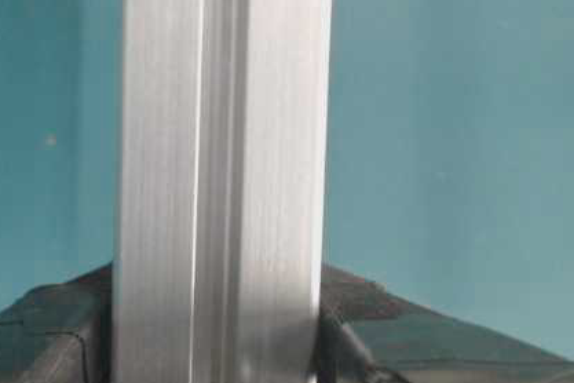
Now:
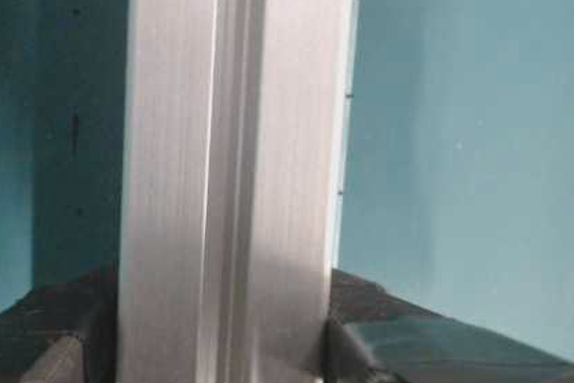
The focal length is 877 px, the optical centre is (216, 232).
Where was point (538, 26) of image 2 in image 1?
[404, 108]
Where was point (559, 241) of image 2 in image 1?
[420, 215]
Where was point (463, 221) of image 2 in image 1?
[371, 204]
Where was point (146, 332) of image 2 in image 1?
moved
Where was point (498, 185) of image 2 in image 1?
[388, 186]
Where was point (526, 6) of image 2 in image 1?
[397, 99]
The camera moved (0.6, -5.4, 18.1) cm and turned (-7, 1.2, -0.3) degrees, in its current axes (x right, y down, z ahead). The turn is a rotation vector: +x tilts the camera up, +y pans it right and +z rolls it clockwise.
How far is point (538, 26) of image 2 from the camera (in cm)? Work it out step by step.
Same point in image 1: (404, 108)
Lens distortion: small
Corrected for the turn = (404, 108) rotated by (7, -1.2, 0.3) degrees = (390, -2)
Shift in x = 390 - 538 = -148 px
Pixels from centre = 390 - 216 = 174 px
Depth = (focal length * move right - pixels from centre * move ahead) / shift = (877 * 0.6 - 174 * 18.1) / (-148) = (526.2 - 3149.4) / (-148) = -2623.2 / (-148) = 17.7 cm
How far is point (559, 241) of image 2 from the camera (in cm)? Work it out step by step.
Same point in image 1: (420, 215)
Lens distortion: small
Corrected for the turn = (420, 215) rotated by (7, -1.2, 0.3) degrees = (403, 108)
Shift in x = 403 - 559 = -156 px
Pixels from centre = 403 - 216 = 187 px
Depth = (focal length * move right - pixels from centre * move ahead) / shift = (877 * 0.6 - 187 * 18.1) / (-156) = (526.2 - 3384.7) / (-156) = -2858.5 / (-156) = 18.3 cm
